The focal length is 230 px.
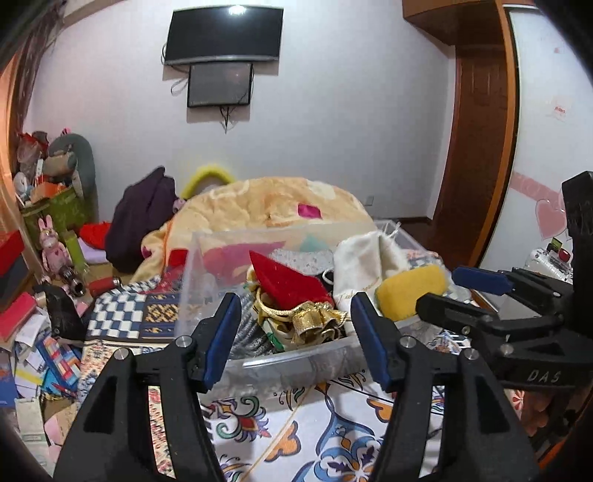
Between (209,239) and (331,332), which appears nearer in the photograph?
(331,332)

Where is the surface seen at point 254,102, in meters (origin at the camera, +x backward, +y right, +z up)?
(-1.276, -0.277, 0.893)

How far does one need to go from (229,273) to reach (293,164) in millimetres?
1426

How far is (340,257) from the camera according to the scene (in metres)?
0.213

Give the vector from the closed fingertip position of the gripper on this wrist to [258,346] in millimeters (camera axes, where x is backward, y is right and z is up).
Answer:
(-22, -28, -43)

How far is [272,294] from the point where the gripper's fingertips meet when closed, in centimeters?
2.1

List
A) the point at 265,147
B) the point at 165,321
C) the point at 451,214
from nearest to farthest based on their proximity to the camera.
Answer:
the point at 165,321 < the point at 265,147 < the point at 451,214

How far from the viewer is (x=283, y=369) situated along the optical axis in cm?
13.2

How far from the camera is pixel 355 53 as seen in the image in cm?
123.9

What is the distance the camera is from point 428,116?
1.655 m

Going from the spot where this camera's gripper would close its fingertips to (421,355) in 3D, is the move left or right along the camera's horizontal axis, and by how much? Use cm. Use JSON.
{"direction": "right", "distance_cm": 4.4}

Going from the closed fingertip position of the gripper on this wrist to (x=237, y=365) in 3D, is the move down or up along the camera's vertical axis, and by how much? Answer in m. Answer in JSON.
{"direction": "down", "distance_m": 0.040}

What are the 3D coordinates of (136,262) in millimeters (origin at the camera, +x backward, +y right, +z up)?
(-625, -541, -79)

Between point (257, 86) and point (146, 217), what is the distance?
43.65 inches

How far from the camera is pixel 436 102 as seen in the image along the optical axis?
1595 mm

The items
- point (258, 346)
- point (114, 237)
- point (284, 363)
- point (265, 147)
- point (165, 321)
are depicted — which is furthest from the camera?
point (265, 147)

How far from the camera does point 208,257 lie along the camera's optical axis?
247 millimetres

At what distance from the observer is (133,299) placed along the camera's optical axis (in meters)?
0.230

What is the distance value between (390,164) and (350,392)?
1967 mm

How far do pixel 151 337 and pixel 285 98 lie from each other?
153.6 cm

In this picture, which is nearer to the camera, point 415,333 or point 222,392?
point 222,392

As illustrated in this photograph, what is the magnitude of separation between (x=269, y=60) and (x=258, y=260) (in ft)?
4.860

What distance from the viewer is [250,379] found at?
0.131m

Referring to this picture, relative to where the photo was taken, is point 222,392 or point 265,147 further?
point 265,147

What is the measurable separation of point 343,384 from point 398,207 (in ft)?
7.080

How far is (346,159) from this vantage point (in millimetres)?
1662

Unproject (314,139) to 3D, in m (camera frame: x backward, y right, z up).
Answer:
(-1.519, 0.129, 0.709)
